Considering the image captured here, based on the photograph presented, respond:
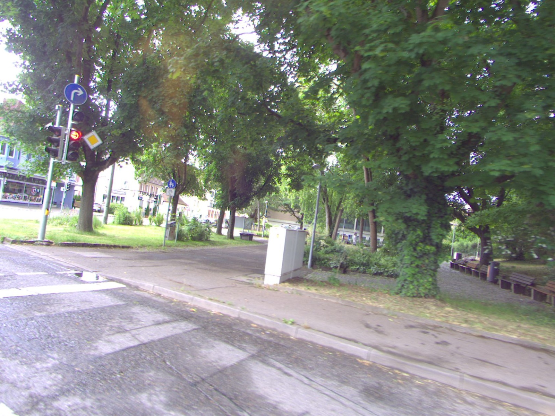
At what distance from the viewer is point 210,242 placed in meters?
20.7

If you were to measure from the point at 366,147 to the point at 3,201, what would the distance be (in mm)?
42459

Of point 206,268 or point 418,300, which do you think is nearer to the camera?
point 418,300

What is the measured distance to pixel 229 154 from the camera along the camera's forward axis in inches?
855

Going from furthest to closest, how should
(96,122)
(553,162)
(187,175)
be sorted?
1. (187,175)
2. (96,122)
3. (553,162)

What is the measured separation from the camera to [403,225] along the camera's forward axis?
291 inches

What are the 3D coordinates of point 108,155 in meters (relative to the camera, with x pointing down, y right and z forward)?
(-2.11, -7.02, 14.22)

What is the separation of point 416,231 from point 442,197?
96 cm

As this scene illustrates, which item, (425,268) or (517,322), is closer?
(517,322)

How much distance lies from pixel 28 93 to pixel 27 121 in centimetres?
296

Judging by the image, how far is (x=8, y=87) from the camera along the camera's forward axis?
46.1 feet

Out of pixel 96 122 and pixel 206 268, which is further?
pixel 96 122

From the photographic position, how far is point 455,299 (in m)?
9.52

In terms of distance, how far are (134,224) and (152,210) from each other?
34.5m

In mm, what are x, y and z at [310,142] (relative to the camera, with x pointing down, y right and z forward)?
(-1728, 905, 9497)

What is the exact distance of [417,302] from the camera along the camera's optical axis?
7751 millimetres

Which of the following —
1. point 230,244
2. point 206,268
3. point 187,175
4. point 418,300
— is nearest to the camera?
point 418,300

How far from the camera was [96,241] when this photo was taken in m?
12.4

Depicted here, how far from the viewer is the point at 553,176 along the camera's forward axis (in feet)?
19.3

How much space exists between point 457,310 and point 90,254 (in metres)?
9.52

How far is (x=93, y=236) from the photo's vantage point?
1466 centimetres

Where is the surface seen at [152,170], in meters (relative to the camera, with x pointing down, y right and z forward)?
(-2.70, -9.30, 25.40)

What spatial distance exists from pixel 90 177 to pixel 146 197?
48.6m
